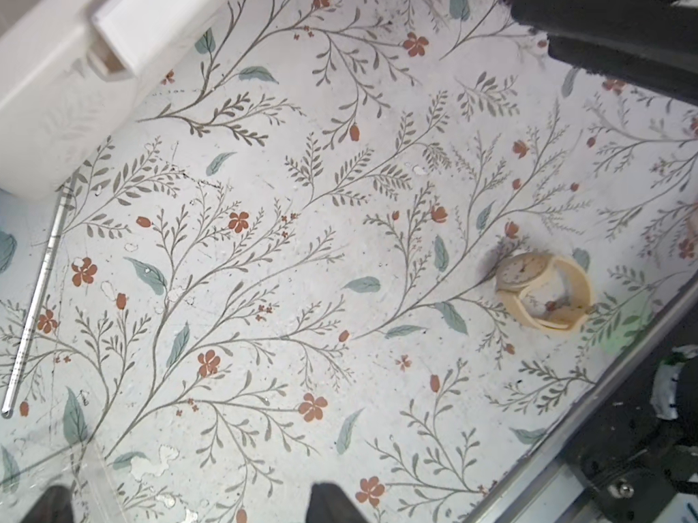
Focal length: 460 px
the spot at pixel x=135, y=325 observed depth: 0.26 m
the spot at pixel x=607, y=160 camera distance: 0.42 m
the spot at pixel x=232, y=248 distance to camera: 0.29 m
